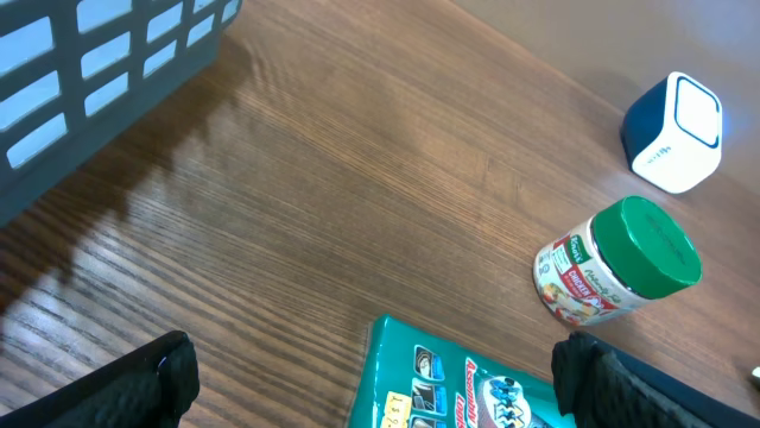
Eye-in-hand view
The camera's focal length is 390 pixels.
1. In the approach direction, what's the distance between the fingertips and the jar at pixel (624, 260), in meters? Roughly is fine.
About 0.13 m.
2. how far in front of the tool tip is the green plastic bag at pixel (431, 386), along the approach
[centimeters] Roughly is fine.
About 7 cm.
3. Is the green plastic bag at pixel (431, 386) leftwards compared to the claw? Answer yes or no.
No.
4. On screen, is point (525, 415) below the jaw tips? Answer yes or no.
Yes.
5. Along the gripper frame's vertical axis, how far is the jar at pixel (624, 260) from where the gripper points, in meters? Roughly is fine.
Down by 0.06 m.
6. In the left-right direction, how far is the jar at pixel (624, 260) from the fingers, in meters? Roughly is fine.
Right by 0.15 m.
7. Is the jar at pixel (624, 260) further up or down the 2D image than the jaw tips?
Up.
